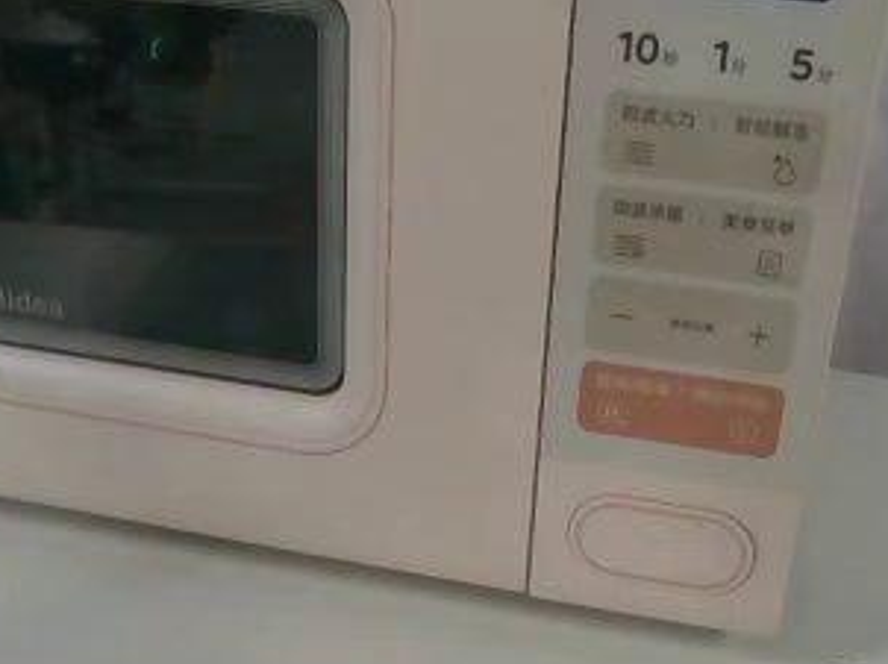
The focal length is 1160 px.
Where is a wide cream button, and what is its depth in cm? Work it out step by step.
Pixel: (666, 545)
Endpoints: (568, 528), (754, 559)
Size in the image = √((754 - 568)² + (559 - 528)²) = 189 px
Real size ≈ 5.8 cm
Depth = focal length · real size / size in the image = 1160 · 5.8 / 189 = 35.6 cm
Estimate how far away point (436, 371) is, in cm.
35.0
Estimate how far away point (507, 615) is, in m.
0.385
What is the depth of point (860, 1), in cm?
28.8
